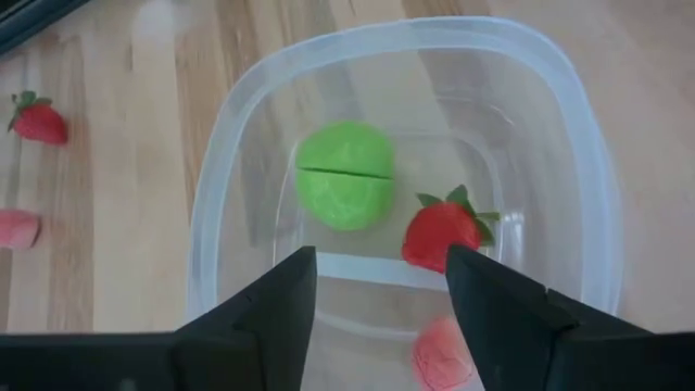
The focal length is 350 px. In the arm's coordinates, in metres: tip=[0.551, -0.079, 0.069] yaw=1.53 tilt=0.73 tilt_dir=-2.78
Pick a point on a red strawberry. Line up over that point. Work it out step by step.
Red strawberry: at (445, 235)
Going straight down, the gripper lands at: (418, 274)
Error right in the image ≈ 0.016 m
Error up in the image ≈ 0.014 m
Image right, in the arm's axes = (cos(yaw), sin(yaw)) = (cos(1.53), sin(1.53)) = (0.041, 0.999)
Image up, in the arm's axes = (-sin(yaw), cos(yaw)) = (-0.999, 0.041)
Move = error right × image right + error up × image up = 0.016 × (0.041, 0.999) + 0.014 × (-0.999, 0.041) = (-0.013, 0.017) m
Target = tip + move = (0.551, -0.079) + (-0.013, 0.017) = (0.538, -0.062) m
Length of the move = √((-0.013)² + 0.017²) = 0.021 m
Already lined up (within 0.02 m)? 0.021 ≥ 0.02, so no
